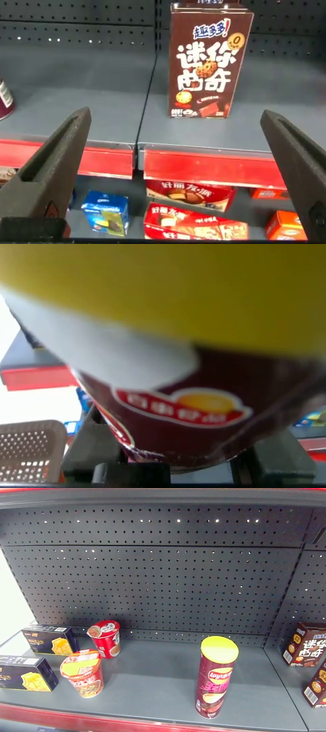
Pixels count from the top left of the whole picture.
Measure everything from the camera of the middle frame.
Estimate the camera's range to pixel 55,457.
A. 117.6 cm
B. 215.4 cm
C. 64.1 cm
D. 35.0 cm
D

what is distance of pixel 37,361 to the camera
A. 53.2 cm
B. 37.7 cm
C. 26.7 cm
B

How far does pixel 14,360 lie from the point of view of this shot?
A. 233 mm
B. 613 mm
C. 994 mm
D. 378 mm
D

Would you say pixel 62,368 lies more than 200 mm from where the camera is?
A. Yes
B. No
A

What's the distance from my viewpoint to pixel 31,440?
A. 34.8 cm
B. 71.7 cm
A

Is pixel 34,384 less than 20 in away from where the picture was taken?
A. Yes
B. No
A

